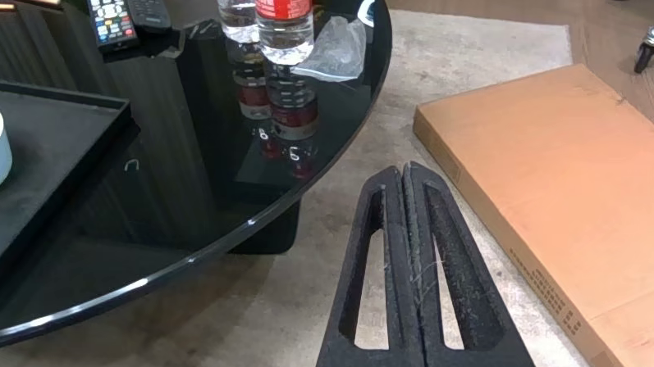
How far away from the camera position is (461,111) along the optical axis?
116.7 cm

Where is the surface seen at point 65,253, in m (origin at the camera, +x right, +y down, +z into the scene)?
(-0.216, 0.058, 0.452)

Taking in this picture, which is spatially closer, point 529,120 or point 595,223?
point 595,223

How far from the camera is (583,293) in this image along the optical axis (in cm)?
85.2

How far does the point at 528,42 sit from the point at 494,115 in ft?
1.632

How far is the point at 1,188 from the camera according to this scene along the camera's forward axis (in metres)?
0.503

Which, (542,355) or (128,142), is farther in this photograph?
(542,355)

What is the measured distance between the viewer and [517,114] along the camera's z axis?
117.2cm

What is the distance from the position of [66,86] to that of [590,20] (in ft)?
5.245

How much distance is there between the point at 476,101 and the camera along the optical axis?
120.1 cm

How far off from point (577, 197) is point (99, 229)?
2.815ft

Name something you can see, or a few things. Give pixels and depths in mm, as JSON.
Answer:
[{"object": "flat cardboard box", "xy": [620, 219], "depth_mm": 963}]

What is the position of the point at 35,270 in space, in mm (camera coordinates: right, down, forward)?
(-233, 71, 440)

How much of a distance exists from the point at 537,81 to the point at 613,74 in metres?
0.377

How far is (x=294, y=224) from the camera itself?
1038 millimetres

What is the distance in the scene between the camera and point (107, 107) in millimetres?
586

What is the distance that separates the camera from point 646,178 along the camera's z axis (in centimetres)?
103.6

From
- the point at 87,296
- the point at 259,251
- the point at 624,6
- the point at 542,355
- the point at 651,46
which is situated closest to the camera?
the point at 87,296
